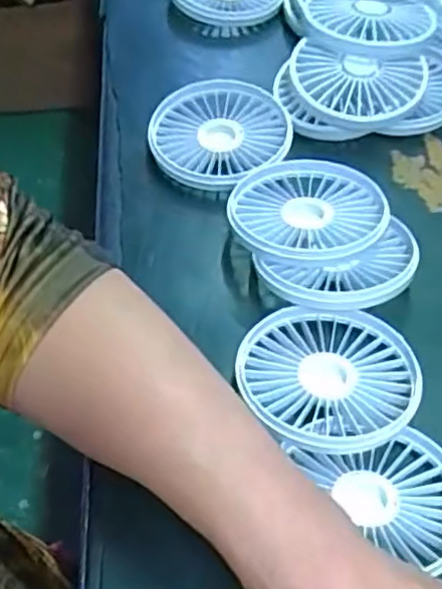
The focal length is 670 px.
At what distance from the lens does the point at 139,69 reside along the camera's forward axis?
49.7 cm

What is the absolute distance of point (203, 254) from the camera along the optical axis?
1.310 feet

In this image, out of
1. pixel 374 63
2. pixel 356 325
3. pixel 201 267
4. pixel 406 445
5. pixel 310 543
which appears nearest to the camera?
pixel 310 543

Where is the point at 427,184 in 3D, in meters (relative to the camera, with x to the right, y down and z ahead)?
(0.133, -0.070, 0.438)

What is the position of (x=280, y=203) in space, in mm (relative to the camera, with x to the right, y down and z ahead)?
(35, -53, 403)

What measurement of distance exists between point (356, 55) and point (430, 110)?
0.205 feet

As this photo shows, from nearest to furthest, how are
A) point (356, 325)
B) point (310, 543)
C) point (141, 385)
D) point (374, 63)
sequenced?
1. point (310, 543)
2. point (141, 385)
3. point (356, 325)
4. point (374, 63)

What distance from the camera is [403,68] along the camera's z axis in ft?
1.497

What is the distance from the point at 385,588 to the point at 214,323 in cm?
18.2

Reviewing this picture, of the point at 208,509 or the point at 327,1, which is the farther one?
the point at 327,1

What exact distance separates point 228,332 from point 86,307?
0.339 feet

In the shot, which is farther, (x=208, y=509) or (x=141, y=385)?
(x=141, y=385)

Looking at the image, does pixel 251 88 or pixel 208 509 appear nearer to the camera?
pixel 208 509

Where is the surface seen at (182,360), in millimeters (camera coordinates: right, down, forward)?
(-16, 27, 269)

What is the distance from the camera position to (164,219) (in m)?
0.420

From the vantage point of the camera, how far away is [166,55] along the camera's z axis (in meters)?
0.509

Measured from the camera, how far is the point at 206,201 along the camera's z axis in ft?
1.391

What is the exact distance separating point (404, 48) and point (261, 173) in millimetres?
132

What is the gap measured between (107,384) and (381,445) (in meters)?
0.129

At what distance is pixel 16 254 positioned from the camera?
275 millimetres

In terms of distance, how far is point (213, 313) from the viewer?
0.367 m

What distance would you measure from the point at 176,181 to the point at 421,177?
0.158m

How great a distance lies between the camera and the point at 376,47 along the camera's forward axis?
44.3cm
